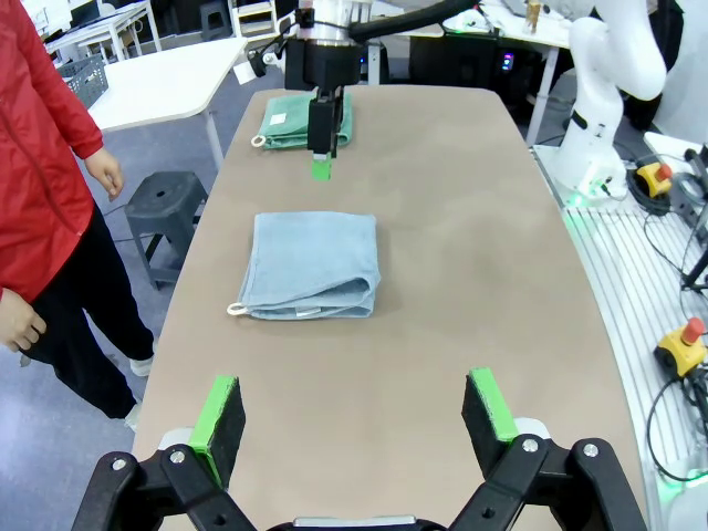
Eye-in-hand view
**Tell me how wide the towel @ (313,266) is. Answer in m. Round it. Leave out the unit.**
0.18

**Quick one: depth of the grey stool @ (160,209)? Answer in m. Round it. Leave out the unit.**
1.33

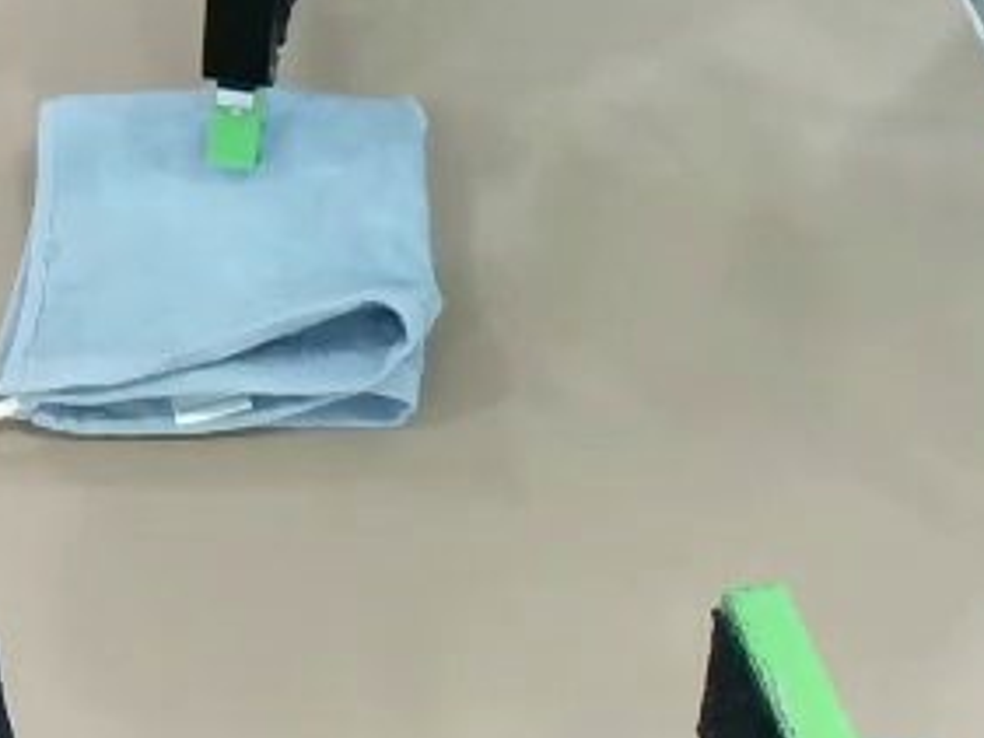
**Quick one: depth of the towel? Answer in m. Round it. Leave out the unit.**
0.53

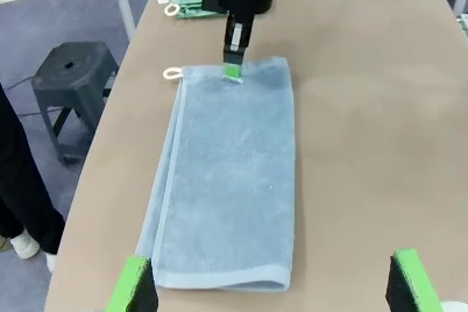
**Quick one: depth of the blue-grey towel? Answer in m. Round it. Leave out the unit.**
0.49

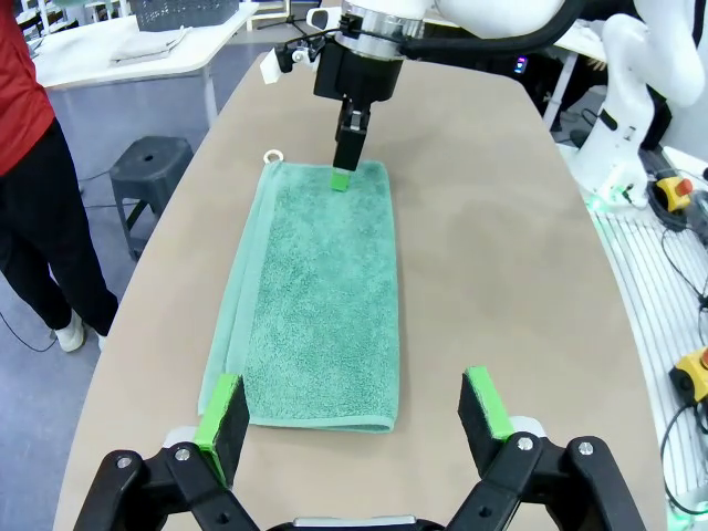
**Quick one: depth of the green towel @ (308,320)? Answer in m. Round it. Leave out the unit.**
0.39

